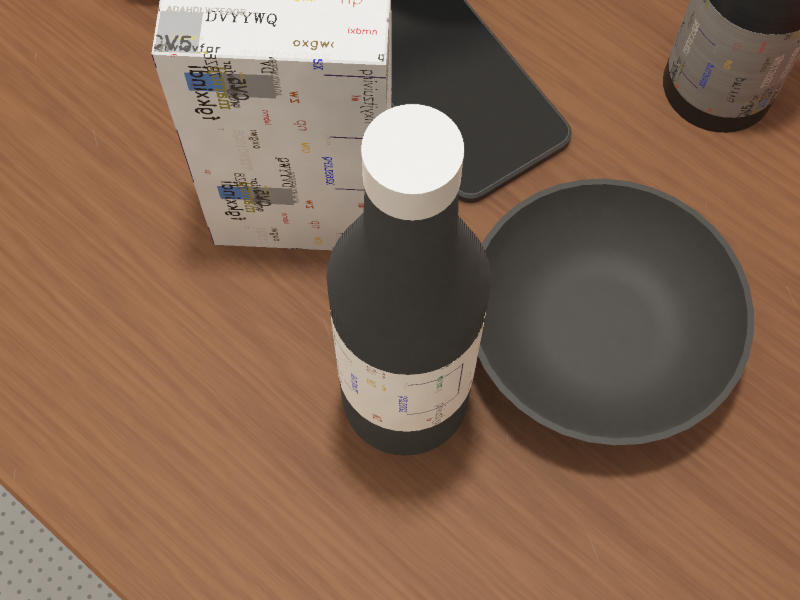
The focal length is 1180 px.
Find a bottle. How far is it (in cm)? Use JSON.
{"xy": [408, 287], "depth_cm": 39.4}
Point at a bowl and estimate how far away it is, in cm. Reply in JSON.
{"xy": [614, 312], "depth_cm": 57.1}
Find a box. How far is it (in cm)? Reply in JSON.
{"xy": [275, 111], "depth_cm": 46.8}
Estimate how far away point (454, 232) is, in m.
0.38
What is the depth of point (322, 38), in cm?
43.8
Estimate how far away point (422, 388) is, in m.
0.46
